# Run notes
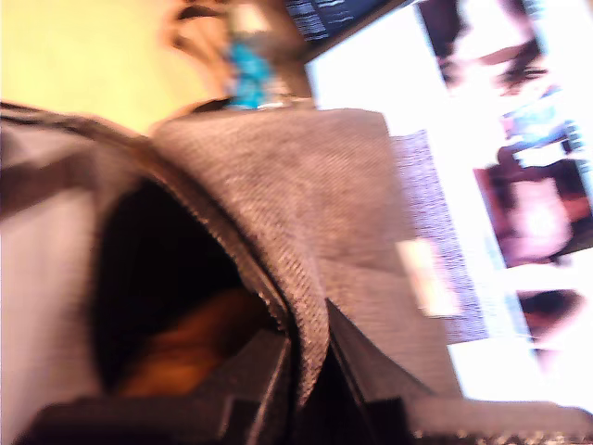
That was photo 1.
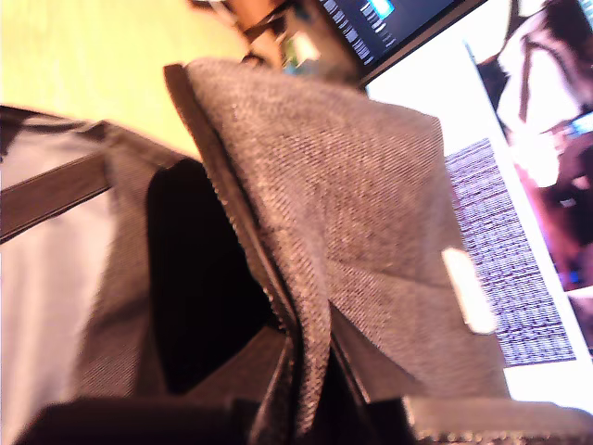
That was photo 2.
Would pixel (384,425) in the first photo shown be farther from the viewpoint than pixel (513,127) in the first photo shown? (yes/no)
no
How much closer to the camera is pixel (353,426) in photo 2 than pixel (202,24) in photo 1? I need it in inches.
22.6
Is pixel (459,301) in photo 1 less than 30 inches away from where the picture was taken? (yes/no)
yes
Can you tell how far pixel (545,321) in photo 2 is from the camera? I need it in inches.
18.7
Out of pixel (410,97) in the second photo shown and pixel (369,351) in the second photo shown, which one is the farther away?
pixel (410,97) in the second photo shown
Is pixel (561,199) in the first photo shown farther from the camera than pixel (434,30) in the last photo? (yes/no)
no
